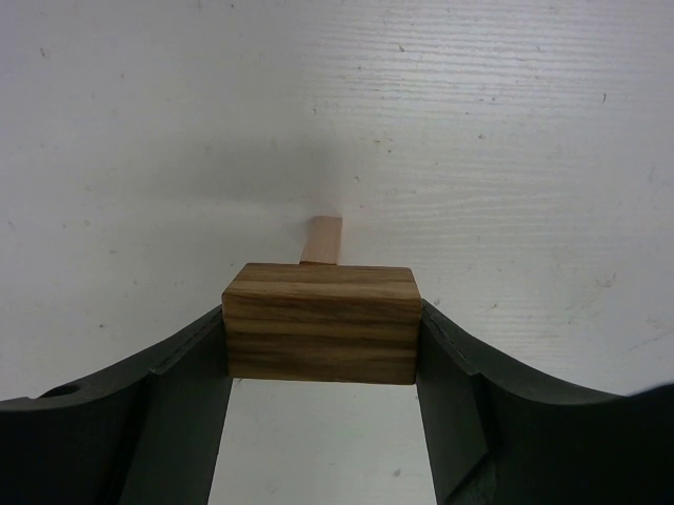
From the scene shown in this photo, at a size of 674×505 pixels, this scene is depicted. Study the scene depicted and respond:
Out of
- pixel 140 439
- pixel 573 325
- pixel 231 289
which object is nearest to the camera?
pixel 140 439

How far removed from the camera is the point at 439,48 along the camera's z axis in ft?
0.64

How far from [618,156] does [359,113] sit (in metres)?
0.13

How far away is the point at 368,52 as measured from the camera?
0.20m

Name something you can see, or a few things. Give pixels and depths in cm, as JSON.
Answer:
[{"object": "wood block tower", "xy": [322, 240], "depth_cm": 19.6}, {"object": "darker striped block", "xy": [321, 323], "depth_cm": 12.5}]

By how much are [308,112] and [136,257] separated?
125 mm

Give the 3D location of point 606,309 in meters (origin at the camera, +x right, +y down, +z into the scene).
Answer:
(0.150, 0.031, 0.232)

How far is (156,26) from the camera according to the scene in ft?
0.64

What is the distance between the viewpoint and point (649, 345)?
0.24 metres

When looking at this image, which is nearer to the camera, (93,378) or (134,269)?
(93,378)

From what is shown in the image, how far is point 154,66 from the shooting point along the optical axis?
0.20 m

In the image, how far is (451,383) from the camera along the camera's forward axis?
0.303 ft

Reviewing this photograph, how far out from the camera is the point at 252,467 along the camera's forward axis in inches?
10.85

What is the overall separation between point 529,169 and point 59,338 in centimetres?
28.5

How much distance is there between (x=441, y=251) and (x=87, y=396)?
0.19 meters

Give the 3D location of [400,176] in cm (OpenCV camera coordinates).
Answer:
(3.2, -4.1, 21.3)

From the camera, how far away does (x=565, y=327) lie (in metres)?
0.24

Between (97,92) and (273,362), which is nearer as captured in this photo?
(273,362)
